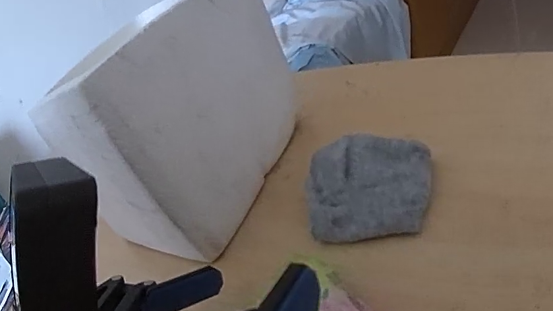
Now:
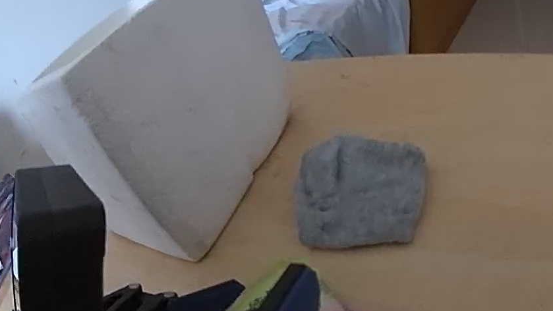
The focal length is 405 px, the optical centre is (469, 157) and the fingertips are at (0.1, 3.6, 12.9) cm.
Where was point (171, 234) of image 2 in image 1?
[187, 235]
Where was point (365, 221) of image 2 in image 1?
[375, 214]
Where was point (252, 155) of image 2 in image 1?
[262, 160]
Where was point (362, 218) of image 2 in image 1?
[371, 212]
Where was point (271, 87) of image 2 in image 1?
[278, 96]
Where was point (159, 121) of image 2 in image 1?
[174, 126]
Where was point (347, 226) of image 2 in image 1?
[357, 220]
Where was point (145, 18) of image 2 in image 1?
[157, 29]
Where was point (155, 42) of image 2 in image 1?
[166, 52]
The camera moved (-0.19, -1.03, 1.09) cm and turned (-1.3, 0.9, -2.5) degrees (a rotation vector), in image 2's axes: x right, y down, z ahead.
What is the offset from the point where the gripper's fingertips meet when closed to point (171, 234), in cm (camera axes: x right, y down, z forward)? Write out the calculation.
In image 1: (187, 235)
Lens distortion: too large to triangulate
Estimated depth ≈ 20.5 cm
Right of the camera ≈ -19.1 cm
Down from the camera ≈ 4.9 cm
Offset = (right, down, depth) − fingertips = (-19.1, 4.9, 20.5) − (0.1, 3.6, 12.9) = (-19.2, 1.3, 7.6) cm
Between the fingers? no
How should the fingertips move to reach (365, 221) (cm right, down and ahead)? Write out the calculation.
In image 1: (375, 214)
Lens distortion: small
Without the rotation = (375, 214) rotated by (1.3, -0.9, 2.5) degrees = (366, 201)
Disparity in y = 201 − 221 = -20 px
Pixels from centre = 201 − 157 = 44 px
Depth = (focal length × move down − pixels from centre × move ahead) / disparity = (405 × (-1.03) − 44 × 1.09) / (-20) = (-417.15 − 47.96) / (-20) = -465.11 / (-20) = 23.3 cm
Right of the camera ≈ -6.1 cm
Down from the camera ≈ 3.8 cm
Offset = (right, down, depth) − fingertips = (-6.1, 3.8, 23.3) − (0.1, 3.6, 12.9) = (-6.2, 0.2, 10.4) cm
Between the fingers? no
